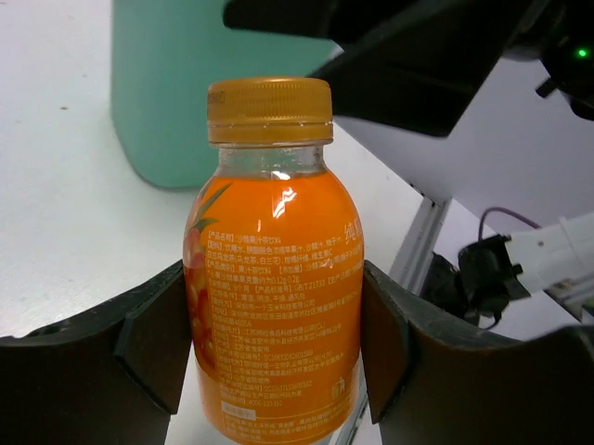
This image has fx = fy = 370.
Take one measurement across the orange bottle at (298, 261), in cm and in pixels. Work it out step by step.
Actual size ≈ 5.7 cm
Edges: (183, 261), (363, 261)
Size in the image = 363 - 183 = 180 px
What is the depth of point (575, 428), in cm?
3.6
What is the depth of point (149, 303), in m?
0.094
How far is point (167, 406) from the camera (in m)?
0.104
